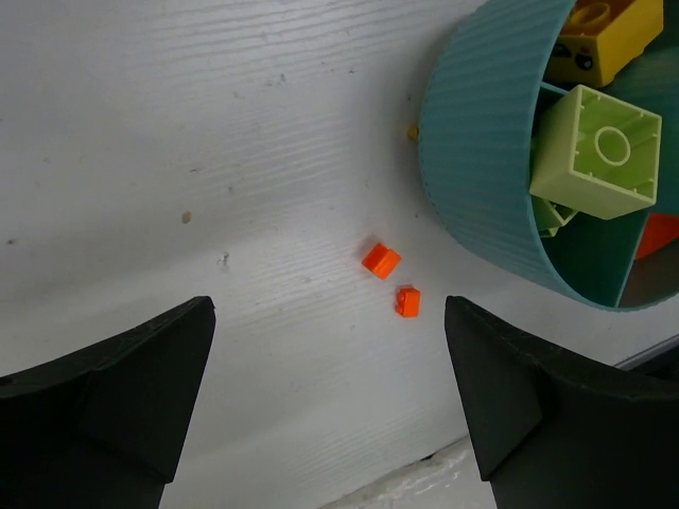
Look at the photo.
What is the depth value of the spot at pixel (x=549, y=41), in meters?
0.128 m
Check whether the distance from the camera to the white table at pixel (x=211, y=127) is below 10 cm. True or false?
false
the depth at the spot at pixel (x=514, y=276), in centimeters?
27.8 cm
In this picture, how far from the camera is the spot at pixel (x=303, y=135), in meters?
0.204 m
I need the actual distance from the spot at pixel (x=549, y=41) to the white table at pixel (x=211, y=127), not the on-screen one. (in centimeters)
13.8 cm
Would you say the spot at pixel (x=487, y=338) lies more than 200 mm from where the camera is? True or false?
false
